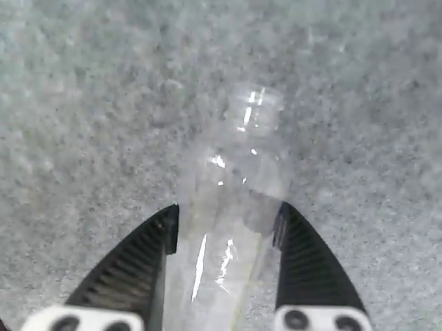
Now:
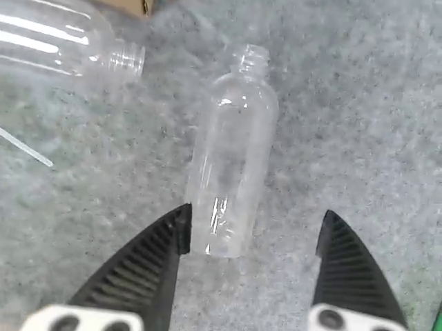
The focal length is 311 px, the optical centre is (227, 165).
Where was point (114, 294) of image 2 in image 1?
on the gripper
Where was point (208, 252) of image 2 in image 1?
hidden
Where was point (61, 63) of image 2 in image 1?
out of view
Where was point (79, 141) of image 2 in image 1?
[10, 42]
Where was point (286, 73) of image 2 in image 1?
[339, 51]
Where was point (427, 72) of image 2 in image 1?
out of view
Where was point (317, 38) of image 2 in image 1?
[411, 14]
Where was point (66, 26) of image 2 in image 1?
out of view
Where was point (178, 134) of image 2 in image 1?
[150, 82]
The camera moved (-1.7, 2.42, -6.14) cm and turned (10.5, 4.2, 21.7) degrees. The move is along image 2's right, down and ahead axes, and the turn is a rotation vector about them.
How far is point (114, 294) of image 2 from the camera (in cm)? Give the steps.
Same point in image 1: it moves with the camera, so can't triangulate
Depth by eye ≈ 8.3 cm
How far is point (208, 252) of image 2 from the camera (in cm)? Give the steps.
Same point in image 1: hidden, so can't triangulate
Depth by eye ≈ 20.9 cm
